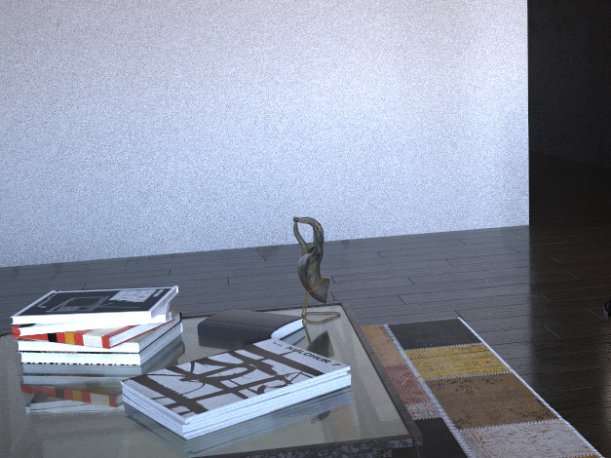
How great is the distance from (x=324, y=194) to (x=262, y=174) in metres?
0.35

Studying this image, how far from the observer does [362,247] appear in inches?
181

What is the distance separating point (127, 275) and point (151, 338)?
8.89ft

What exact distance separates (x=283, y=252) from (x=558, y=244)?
1.43 m

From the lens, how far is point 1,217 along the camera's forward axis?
15.2 ft

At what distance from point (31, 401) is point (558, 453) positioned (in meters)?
1.21

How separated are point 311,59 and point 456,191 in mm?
1089

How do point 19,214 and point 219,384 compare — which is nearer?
point 219,384

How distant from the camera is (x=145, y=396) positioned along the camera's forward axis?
134 cm

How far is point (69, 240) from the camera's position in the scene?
470cm

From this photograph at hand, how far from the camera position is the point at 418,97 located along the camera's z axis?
4.75m

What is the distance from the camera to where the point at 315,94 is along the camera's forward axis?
4.69 metres

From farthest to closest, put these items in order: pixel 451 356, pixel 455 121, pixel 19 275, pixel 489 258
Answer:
pixel 455 121 > pixel 19 275 > pixel 489 258 > pixel 451 356

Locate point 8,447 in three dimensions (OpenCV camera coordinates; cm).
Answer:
(-43, 32, 126)

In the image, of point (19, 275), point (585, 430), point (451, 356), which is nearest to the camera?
point (585, 430)

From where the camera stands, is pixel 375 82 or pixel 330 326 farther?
pixel 375 82

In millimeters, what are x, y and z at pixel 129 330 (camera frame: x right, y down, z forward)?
(-325, 188, 1600)

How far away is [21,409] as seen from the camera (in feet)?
4.61

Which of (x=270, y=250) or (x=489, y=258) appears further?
(x=270, y=250)

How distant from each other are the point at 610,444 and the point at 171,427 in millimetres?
1226

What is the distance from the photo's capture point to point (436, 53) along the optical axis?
472cm

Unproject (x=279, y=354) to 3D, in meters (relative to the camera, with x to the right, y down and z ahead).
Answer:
(-0.05, 0.22, 1.49)

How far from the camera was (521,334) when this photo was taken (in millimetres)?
2927
